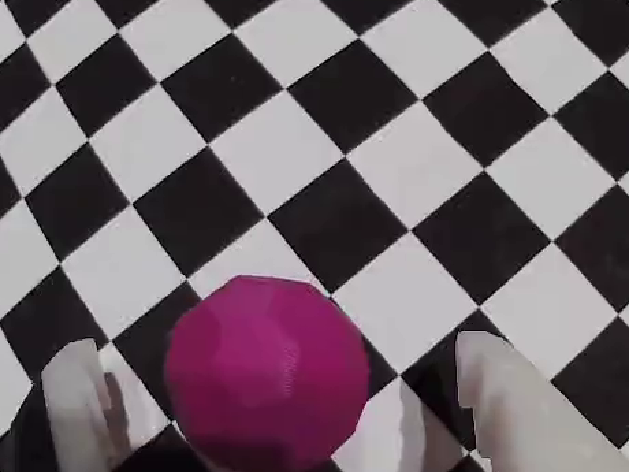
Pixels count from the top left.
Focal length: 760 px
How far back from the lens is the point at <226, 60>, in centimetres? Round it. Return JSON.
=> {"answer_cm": 16}
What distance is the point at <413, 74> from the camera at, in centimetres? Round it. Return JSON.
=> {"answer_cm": 16}
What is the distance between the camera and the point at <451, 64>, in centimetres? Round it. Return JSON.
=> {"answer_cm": 16}
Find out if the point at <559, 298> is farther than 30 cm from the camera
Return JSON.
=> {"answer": false}
